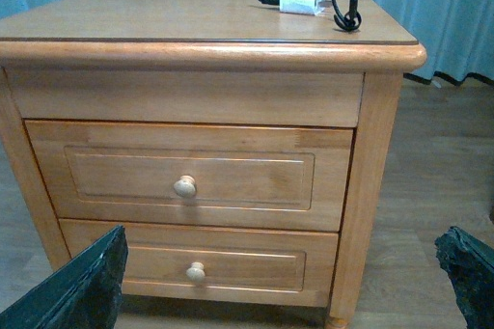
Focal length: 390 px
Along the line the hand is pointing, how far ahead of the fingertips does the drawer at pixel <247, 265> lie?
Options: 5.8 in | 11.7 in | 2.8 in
11.7 in
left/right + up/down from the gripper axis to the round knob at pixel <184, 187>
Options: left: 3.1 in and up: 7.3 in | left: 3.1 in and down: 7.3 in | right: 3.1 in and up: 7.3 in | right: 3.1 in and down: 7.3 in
left: 3.1 in and down: 7.3 in
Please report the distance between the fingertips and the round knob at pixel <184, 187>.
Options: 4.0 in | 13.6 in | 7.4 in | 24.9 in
13.6 in
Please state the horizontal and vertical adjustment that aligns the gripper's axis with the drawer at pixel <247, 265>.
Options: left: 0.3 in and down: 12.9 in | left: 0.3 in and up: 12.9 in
left: 0.3 in and down: 12.9 in
